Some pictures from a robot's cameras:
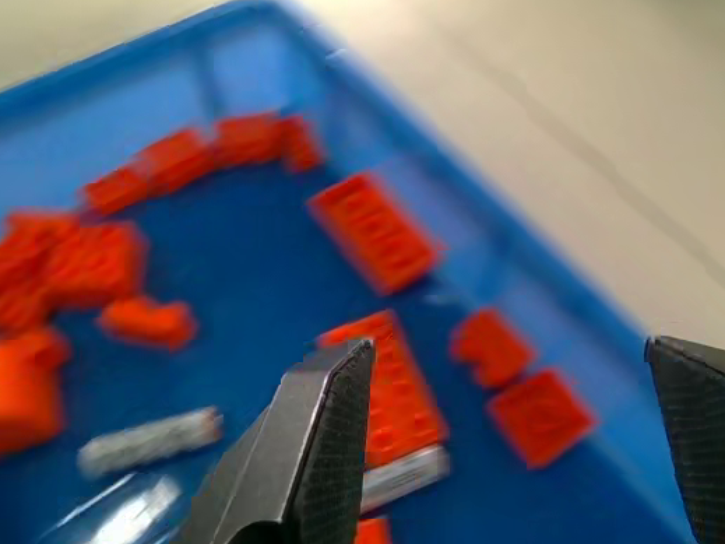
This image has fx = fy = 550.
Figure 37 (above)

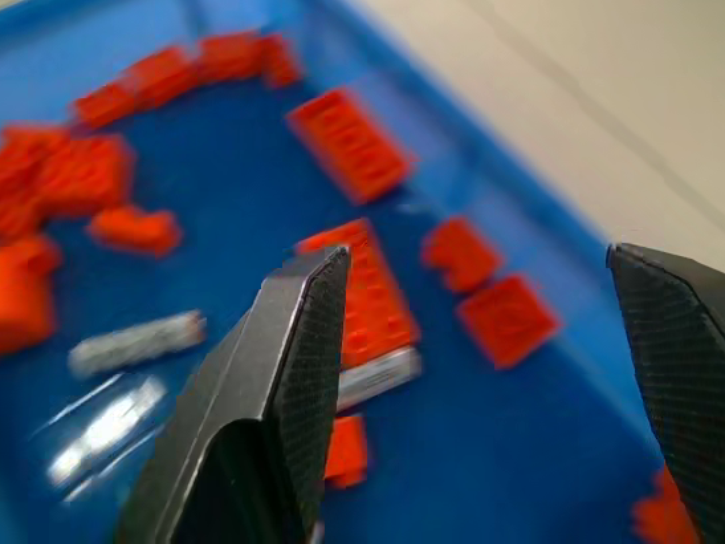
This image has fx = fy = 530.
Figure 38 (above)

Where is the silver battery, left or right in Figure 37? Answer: left
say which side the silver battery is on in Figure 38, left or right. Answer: left
